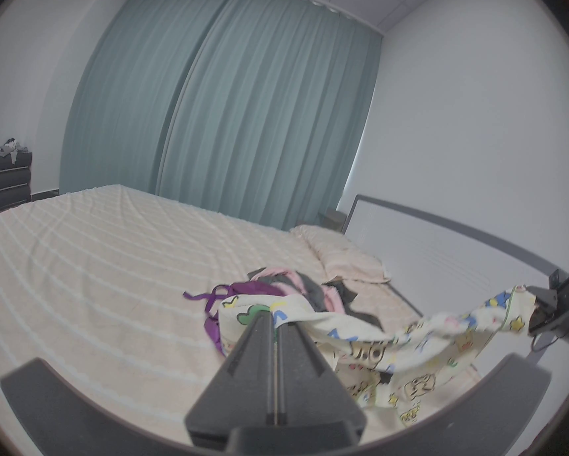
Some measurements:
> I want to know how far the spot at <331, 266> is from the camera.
80 cm or so.
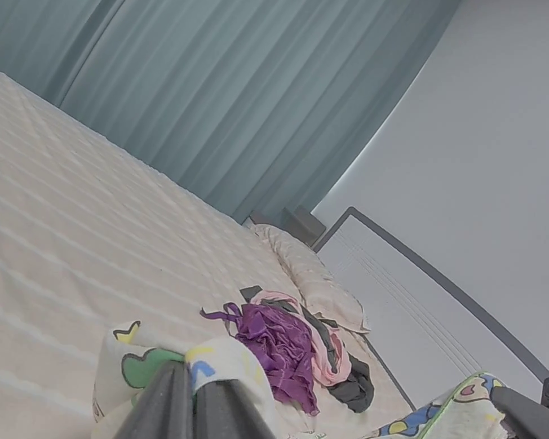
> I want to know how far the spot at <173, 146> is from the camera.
153 cm or so.
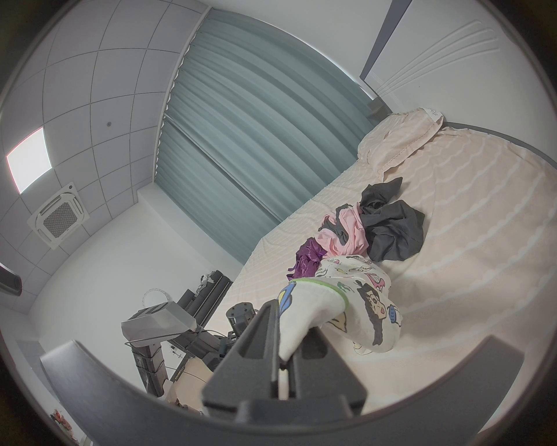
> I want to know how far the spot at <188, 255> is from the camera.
283 cm or so.
